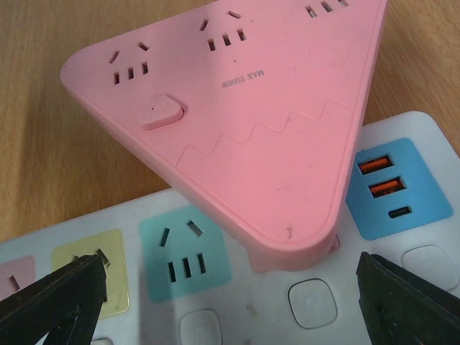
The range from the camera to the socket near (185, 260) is 0.112 meters.
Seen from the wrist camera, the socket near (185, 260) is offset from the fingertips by 0.018 meters left.
